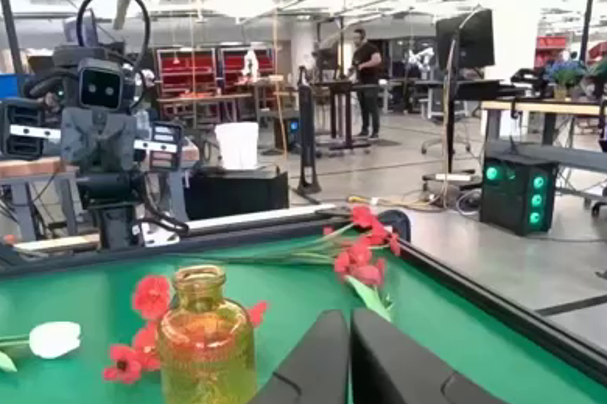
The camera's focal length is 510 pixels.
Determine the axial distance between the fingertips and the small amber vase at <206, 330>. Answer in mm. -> Approximately 174 mm.
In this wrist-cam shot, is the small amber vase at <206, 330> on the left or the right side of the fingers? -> Left.
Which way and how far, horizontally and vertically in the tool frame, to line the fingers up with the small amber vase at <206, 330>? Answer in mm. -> 63 mm to the left / 95 mm down.
